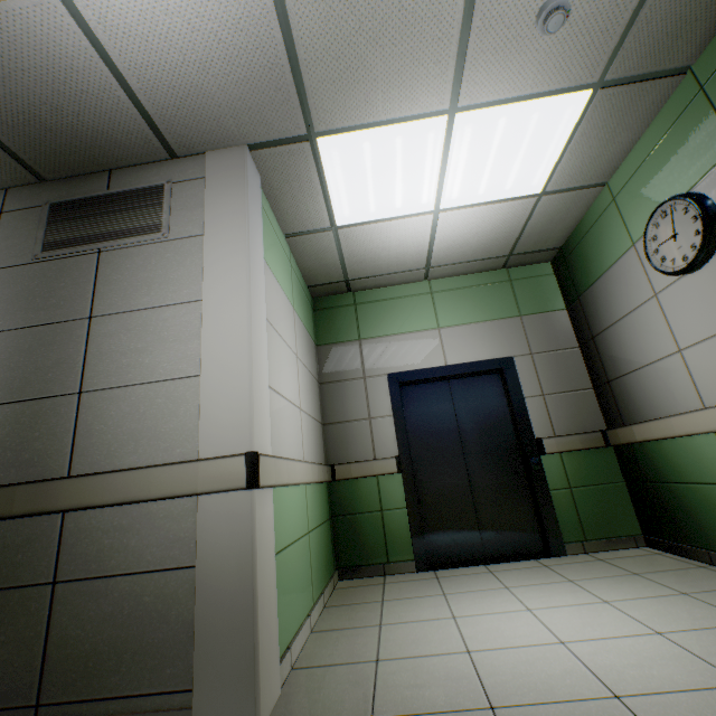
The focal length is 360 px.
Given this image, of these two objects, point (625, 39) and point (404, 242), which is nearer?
point (625, 39)

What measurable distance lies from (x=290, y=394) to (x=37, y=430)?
155cm

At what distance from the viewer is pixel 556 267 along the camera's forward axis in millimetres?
4457

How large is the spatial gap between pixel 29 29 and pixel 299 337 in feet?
8.27

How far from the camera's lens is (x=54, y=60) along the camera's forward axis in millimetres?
1952

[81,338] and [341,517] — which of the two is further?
[341,517]

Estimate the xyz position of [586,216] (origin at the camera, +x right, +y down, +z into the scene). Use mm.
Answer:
(2383, -1474, 3729)

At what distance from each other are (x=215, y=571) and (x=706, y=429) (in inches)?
134

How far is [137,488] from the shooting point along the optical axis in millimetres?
1848

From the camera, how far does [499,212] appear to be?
11.7ft

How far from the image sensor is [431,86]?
2.32 m

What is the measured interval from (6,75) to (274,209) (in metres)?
1.72

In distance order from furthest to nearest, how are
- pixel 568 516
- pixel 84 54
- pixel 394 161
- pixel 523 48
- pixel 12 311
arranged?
1. pixel 568 516
2. pixel 394 161
3. pixel 12 311
4. pixel 523 48
5. pixel 84 54

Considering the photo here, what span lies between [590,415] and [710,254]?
2044 millimetres

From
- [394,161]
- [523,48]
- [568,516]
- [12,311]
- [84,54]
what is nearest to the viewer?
[84,54]

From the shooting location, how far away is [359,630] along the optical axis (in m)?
2.40

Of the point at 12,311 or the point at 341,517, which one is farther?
the point at 341,517

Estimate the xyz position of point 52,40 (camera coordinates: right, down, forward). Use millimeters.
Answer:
(-1598, -1656, 1869)

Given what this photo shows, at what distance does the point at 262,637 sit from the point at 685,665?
191 centimetres

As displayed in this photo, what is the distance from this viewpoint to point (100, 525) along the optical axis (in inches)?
72.9

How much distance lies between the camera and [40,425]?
81.0 inches

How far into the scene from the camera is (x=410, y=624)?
2389mm

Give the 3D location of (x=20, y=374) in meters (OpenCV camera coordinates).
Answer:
(-2.05, 0.10, 2.17)
